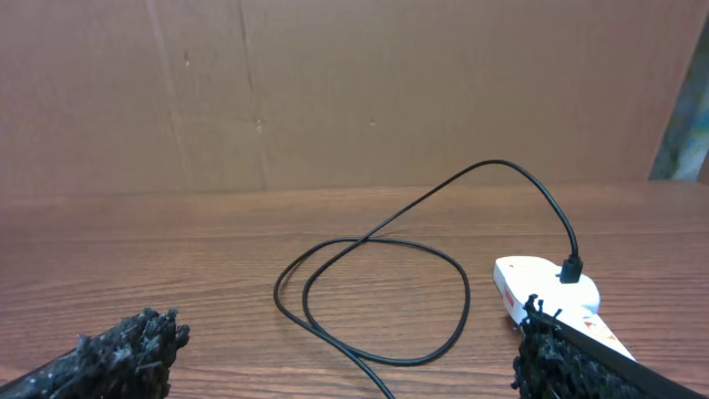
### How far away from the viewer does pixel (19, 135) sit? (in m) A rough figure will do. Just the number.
0.63

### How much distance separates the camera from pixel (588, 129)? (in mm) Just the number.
582

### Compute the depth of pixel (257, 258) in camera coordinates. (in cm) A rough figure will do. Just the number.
45

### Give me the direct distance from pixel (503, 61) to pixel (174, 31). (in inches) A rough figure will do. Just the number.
20

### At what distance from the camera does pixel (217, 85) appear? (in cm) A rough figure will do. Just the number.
58

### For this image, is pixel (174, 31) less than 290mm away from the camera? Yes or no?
no

